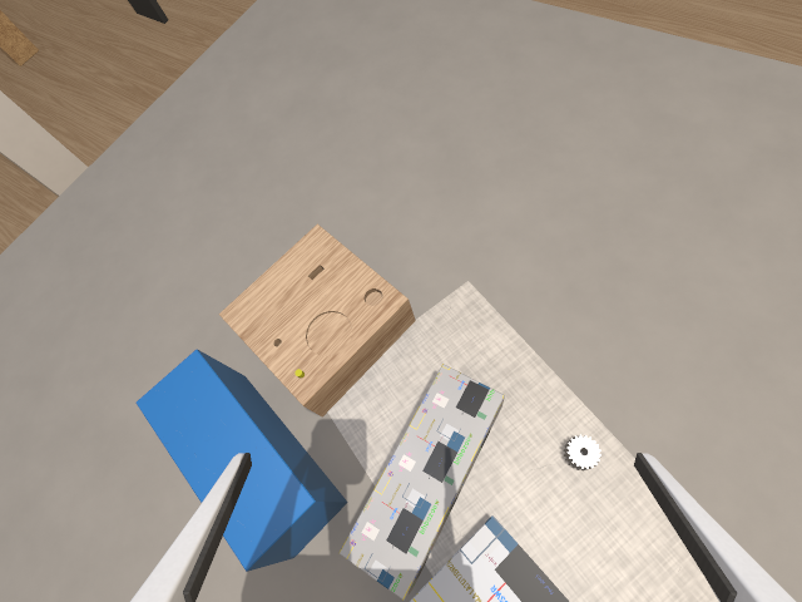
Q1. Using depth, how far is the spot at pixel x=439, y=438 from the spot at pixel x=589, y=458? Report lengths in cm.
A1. 13 centimetres

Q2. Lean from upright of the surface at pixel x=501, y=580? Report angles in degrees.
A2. 90°

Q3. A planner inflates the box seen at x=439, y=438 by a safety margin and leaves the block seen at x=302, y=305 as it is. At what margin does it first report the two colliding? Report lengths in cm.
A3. 7 centimetres

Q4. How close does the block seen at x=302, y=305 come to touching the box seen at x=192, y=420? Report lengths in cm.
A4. 3 centimetres

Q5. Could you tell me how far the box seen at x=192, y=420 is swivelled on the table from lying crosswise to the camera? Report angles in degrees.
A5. 46°

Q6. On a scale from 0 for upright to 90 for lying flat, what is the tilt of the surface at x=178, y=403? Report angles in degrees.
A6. 90°

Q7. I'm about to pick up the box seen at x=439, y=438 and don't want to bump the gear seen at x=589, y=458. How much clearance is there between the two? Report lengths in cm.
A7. 6 centimetres

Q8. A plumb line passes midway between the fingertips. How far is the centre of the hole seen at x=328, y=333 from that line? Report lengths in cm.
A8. 19 centimetres

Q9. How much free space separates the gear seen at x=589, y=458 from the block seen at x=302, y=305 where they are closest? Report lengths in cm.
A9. 19 centimetres

